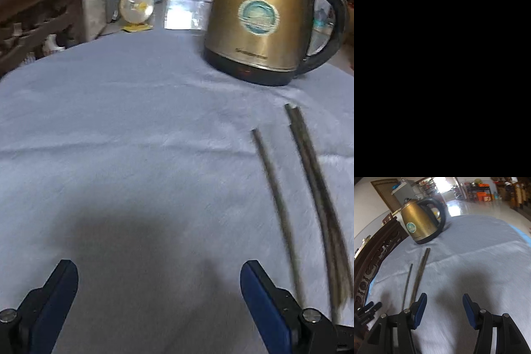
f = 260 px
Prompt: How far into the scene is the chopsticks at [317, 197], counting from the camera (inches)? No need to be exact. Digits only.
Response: 8

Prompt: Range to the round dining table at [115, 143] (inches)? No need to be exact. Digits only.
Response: 9

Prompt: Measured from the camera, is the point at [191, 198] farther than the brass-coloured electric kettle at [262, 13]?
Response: no

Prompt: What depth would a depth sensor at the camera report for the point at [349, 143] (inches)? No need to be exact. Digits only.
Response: 11

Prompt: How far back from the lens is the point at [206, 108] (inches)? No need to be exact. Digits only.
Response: 11

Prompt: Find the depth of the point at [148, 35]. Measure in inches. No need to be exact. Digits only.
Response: 17

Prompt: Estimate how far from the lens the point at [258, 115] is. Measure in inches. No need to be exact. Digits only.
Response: 11

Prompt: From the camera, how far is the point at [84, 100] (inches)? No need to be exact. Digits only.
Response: 11

